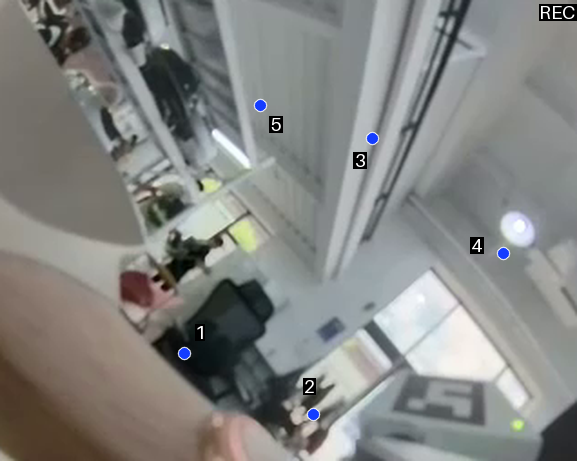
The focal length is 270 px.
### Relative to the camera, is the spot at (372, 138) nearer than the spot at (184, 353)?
Nope

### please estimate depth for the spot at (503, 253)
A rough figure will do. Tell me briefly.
15 ft or so.

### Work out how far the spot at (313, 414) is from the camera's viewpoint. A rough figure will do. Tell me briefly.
Approximately 11 ft.

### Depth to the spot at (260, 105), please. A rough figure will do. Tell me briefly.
Roughly 12 ft from the viewpoint.

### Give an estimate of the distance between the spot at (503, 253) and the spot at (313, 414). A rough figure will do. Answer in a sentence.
It's about 15 ft.

